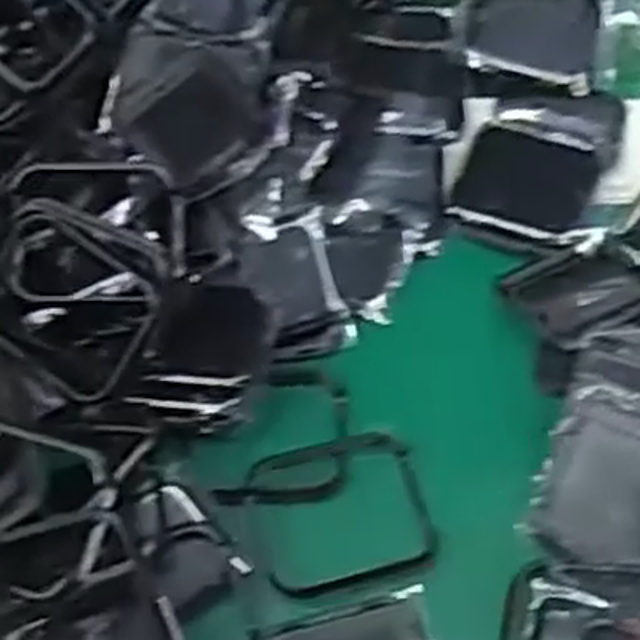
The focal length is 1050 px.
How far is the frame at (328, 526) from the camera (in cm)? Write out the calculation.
Opposite edges: (249, 539), (424, 492)
Physical span ≈ 4.6 cm
Span in the image = √((424 - 249)² + (539 - 492)²) = 181 px
Depth = focal length × physical span / span in the image = 1050 × 4.6 / 181 = 26.7 cm
